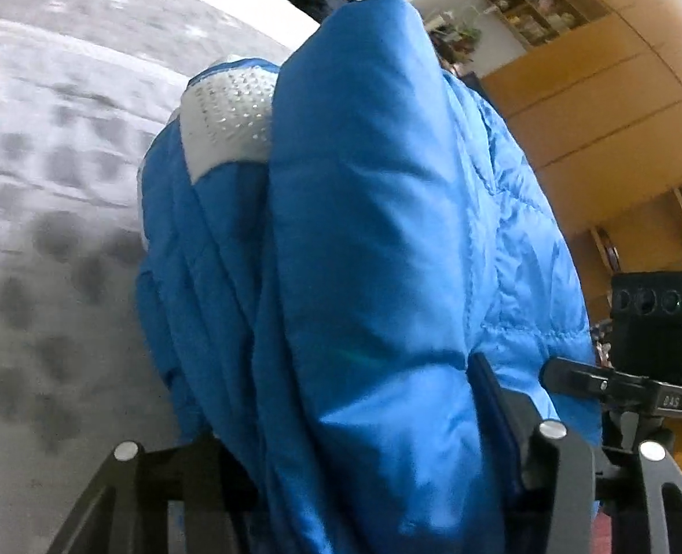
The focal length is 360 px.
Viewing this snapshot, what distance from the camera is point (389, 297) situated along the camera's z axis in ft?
0.219

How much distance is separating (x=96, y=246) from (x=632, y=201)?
1.806m

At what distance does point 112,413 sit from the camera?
0.123 m

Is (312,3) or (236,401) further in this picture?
(312,3)

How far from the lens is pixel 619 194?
1.241 m

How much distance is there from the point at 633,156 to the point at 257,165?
6.046 ft

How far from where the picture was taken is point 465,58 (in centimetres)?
246.7

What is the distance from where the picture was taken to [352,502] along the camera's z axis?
0.063 metres

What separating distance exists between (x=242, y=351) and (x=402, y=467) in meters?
0.043

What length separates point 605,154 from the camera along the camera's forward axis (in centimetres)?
128.8

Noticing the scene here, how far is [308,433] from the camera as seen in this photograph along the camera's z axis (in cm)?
6.6

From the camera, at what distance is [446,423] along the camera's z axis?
7.1 cm

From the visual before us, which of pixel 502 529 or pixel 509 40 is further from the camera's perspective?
pixel 509 40

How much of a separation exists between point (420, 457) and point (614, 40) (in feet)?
7.527

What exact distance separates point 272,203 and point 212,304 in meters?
0.028

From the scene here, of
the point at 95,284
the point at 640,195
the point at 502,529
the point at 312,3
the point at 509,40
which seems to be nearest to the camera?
the point at 502,529

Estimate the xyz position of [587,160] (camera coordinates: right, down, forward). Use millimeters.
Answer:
(1176, -579, 1351)

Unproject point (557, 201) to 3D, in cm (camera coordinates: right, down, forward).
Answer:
(103.6, -37.3, 146.2)

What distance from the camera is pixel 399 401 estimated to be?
6.5 centimetres

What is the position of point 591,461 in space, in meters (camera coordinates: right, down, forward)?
(0.052, 0.041, 0.055)

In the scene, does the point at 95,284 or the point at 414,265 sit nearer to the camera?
the point at 414,265

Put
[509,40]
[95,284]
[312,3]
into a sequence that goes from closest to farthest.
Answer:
[95,284]
[312,3]
[509,40]
